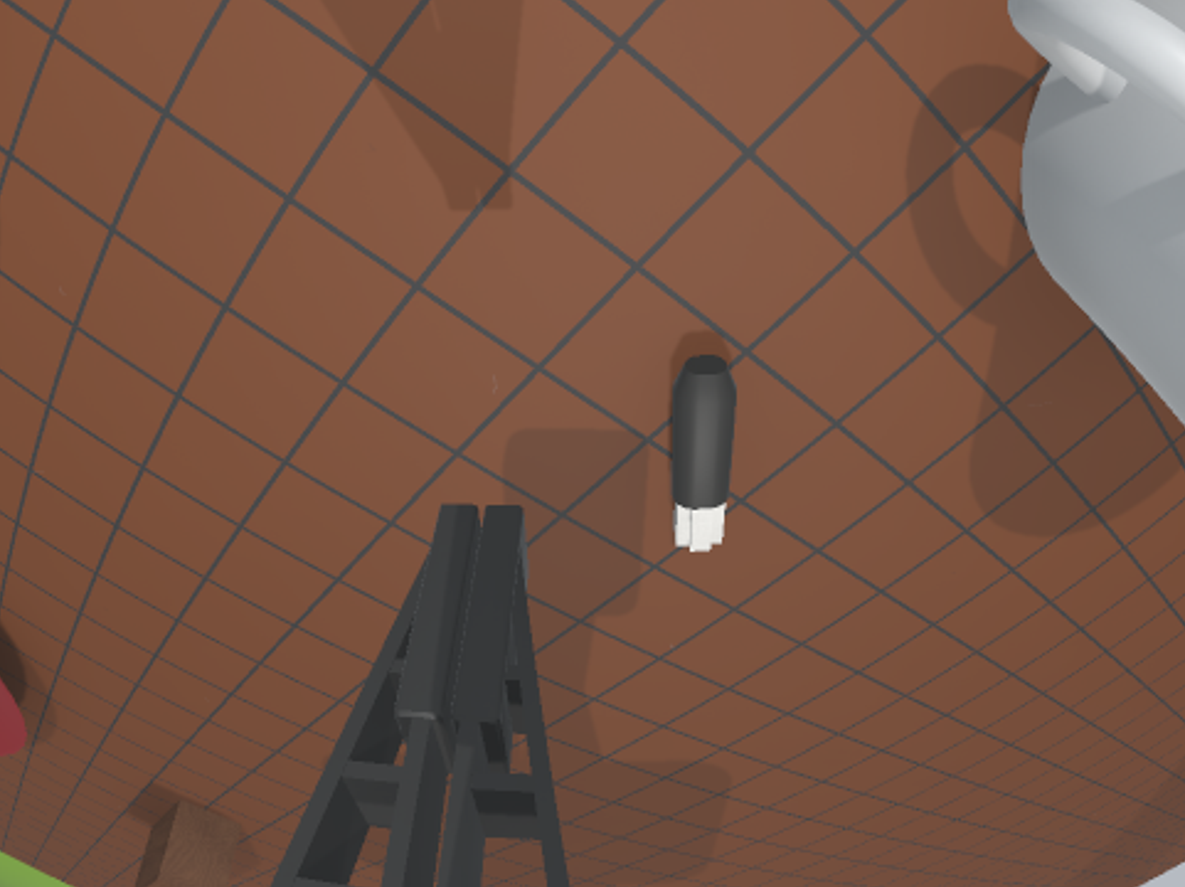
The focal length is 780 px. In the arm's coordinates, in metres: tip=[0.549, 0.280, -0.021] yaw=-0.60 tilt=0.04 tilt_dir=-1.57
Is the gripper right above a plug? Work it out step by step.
Plug: at (703, 449)
Where the gripper would land: (515, 322)
Gap right in the image ≈ 0.041 m
Gap up in the image ≈ -0.026 m
Image right, in the arm's axes = (cos(yaw), sin(yaw)) = (cos(-0.60), sin(-0.60)) = (0.825, -0.565)
Image up, in the arm's axes = (-sin(yaw), cos(yaw)) = (0.565, 0.825)
Move = gap right × image right + gap up × image up = 0.041 × (0.825, -0.565) + (-0.026) × (0.565, 0.825) = (0.019, -0.045) m
New position = tip + move = (0.549, 0.280) + (0.019, -0.045) = (0.568, 0.235) m
Distance to move = √(0.019² + (-0.045)²) = 0.049 m
Lined up (within 0.02 m)? 0.049 ≥ 0.02, so no
